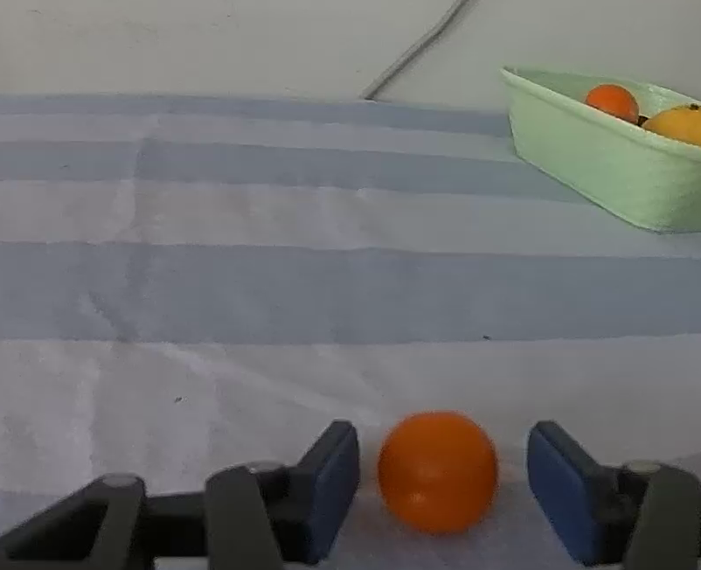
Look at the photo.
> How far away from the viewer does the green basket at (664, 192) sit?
0.300 m
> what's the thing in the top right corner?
A light green basket
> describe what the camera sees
A gripper is positioned around a round orange fruit on a blue-and-white striped cloth, with a light green basket holding more fruit at the upper right and a gray cable against the pale wall behind.
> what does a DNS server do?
It translates domain names into IP addresses.
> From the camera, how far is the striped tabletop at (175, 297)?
0.221 m
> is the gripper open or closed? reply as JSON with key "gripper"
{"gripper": "open"}
